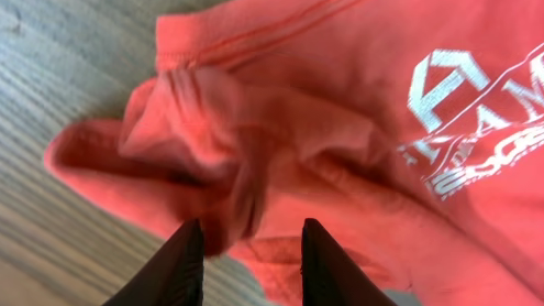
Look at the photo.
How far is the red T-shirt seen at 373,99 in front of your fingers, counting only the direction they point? 8.7 centimeters.
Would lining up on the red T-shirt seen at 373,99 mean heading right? Yep
